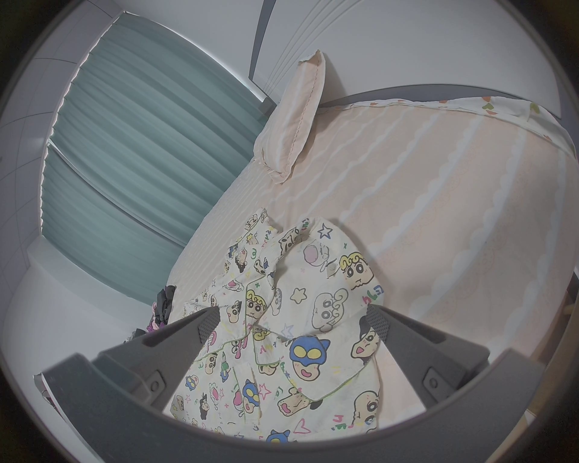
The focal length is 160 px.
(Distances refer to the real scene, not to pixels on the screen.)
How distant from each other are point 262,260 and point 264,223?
113 millimetres

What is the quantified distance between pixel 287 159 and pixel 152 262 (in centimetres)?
224.3

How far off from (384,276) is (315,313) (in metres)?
0.084

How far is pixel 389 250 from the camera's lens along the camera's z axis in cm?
15.4

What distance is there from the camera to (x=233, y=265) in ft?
1.137

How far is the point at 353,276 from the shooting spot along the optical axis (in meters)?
0.149

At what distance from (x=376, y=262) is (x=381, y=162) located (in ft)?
0.566

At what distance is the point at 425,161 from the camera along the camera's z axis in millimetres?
163

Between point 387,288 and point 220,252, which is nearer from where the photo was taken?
point 387,288

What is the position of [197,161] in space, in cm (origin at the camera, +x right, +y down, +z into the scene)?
(-87.5, -66.7, 128.8)

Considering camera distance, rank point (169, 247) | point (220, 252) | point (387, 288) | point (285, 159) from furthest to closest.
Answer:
point (169, 247)
point (220, 252)
point (285, 159)
point (387, 288)

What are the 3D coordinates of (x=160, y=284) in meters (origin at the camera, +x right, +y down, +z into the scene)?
(-1.909, 0.787, 1.820)

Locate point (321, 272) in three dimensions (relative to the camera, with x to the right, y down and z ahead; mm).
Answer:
(42, 53, 197)

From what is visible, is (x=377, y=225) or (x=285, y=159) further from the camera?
(x=285, y=159)

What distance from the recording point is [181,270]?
0.954 metres

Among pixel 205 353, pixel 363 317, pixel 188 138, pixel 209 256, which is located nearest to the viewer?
pixel 363 317

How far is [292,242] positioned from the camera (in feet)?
0.736

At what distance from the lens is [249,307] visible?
22.8 cm

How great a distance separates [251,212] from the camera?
486mm

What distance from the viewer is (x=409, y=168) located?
0.180 metres

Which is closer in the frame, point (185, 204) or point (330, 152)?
point (330, 152)

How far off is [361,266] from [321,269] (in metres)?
0.064

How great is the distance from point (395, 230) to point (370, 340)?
12.1cm
